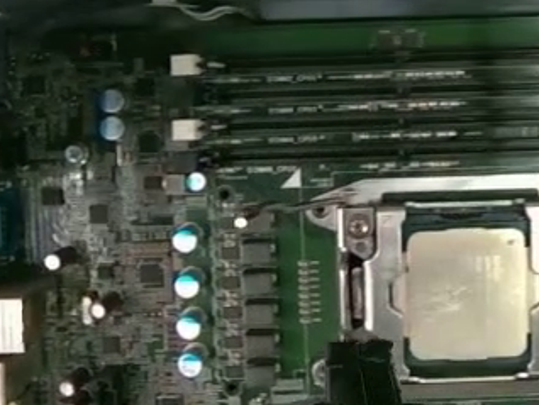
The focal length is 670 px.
The true width of the cpu seen at (463, 283) is 4.3 cm.
The camera sees the cpu seen at (463, 283) at a depth of 22.2 cm.
